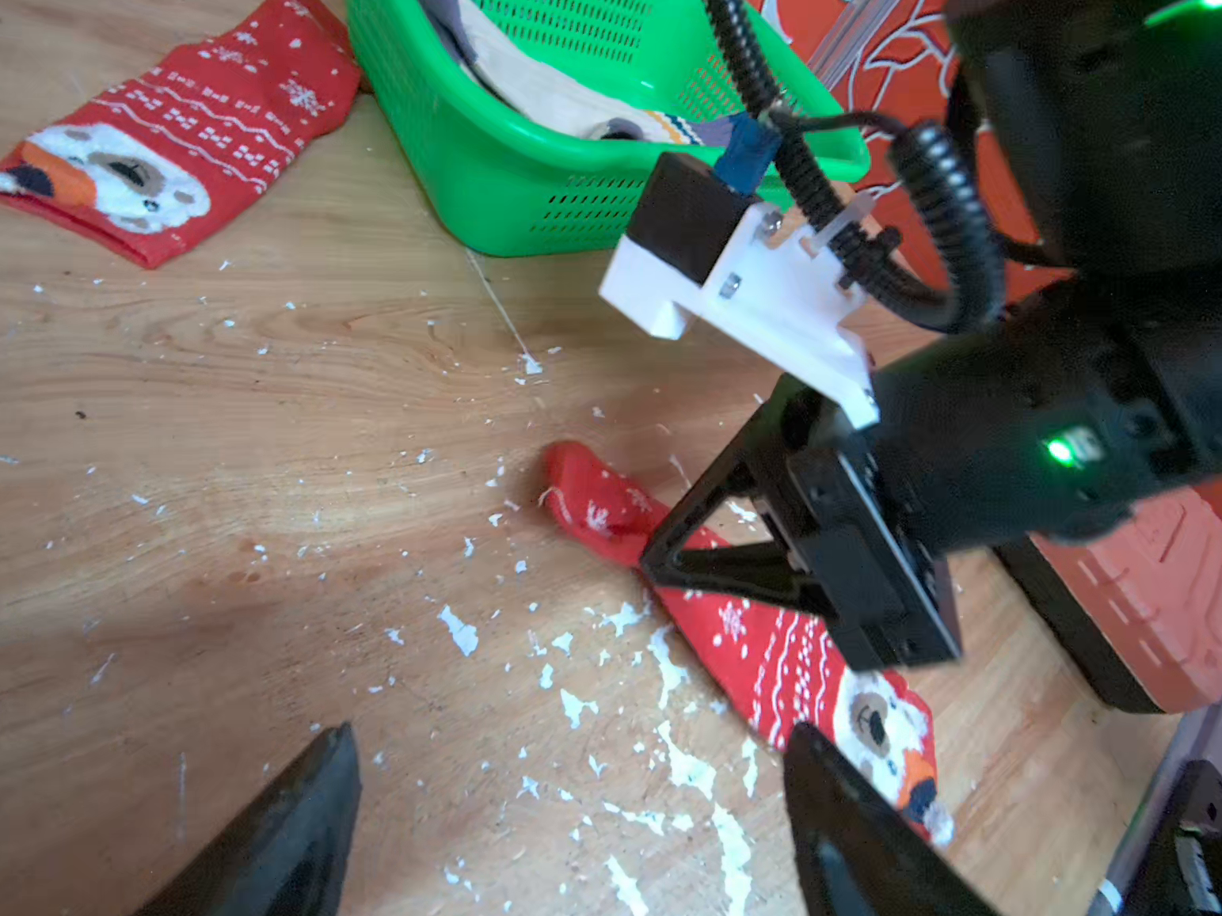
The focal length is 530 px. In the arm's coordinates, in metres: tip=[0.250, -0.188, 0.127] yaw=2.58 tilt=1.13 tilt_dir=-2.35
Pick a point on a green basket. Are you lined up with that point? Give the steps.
Green basket: pixel (531, 191)
Going straight down, the gripper lands at: (427, 799)
Offset right in the picture ≈ 0.003 m
Offset up in the picture ≈ 0.238 m
Picture right, in the arm's axes = (cos(yaw), sin(yaw)) = (cos(2.58), sin(2.58)) = (-0.846, 0.533)
Picture up, in the arm's axes = (-sin(yaw), cos(yaw)) = (-0.533, -0.846)
Move = offset right × picture right + offset up × picture up = 0.003 × (-0.846, 0.533) + 0.238 × (-0.533, -0.846) = (-0.129, -0.200) m
New position = tip + move = (0.250, -0.188) + (-0.129, -0.200) = (0.121, -0.388) m
Distance to move = √((-0.129)² + (-0.200)²) = 0.238 m
Lined up (within 0.02 m)? 0.238 ≥ 0.02, so no
